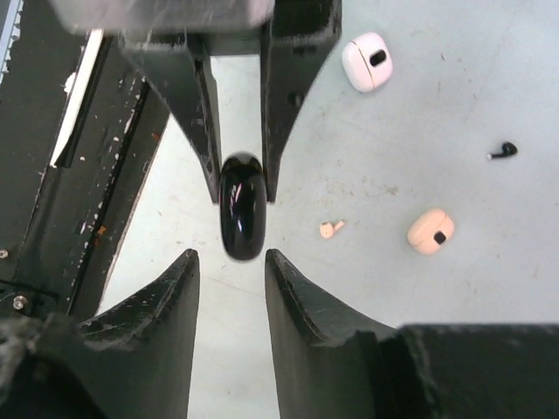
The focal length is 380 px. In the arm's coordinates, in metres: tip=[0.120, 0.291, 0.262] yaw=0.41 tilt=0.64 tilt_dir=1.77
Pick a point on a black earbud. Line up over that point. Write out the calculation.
Black earbud: pixel (508, 147)
Where the gripper would land: (220, 227)
Offset right in the image ≈ 0.368 m
Offset up in the image ≈ 0.010 m
Image right, in the arm's axes = (cos(yaw), sin(yaw)) = (cos(0.41), sin(0.41)) = (0.917, 0.399)
Image up, in the arm's axes = (-sin(yaw), cos(yaw)) = (-0.399, 0.917)
Move = offset right × image right + offset up × image up = 0.368 × (0.917, 0.399) + 0.010 × (-0.399, 0.917) = (0.333, 0.156) m
Target = tip + move = (0.120, 0.291) + (0.333, 0.156) = (0.453, 0.447) m
Length of the move = √(0.333² + 0.156²) = 0.368 m
Lined up before moving (within 0.02 m)? 0.368 ≥ 0.02, so no
